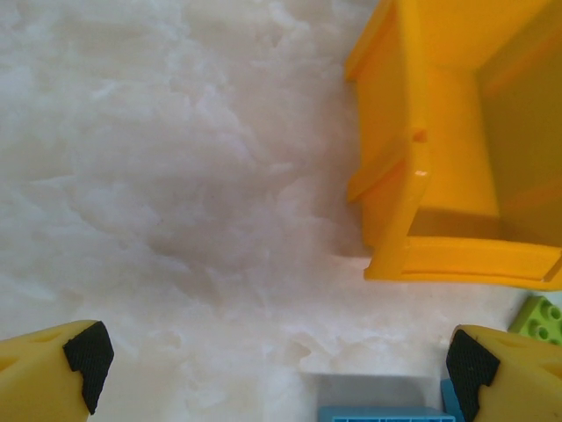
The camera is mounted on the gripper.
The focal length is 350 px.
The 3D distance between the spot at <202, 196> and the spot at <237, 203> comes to 21 mm.
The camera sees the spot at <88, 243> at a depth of 184 mm.
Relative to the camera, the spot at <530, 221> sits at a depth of 201 mm.
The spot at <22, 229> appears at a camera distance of 180 mm.
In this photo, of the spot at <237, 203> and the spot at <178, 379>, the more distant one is the spot at <237, 203>.
